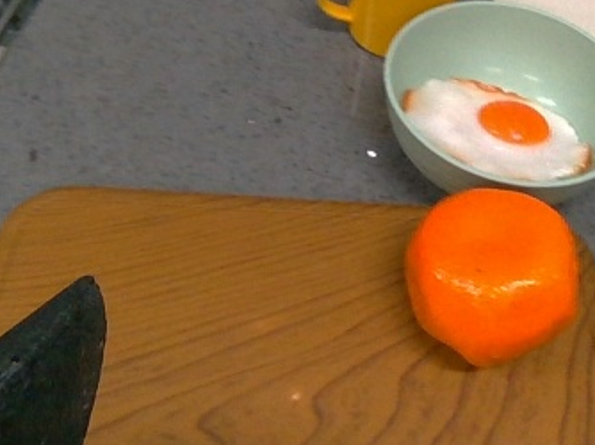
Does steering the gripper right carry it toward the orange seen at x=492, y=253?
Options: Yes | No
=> Yes
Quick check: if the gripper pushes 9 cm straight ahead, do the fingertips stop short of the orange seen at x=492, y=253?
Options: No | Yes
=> Yes
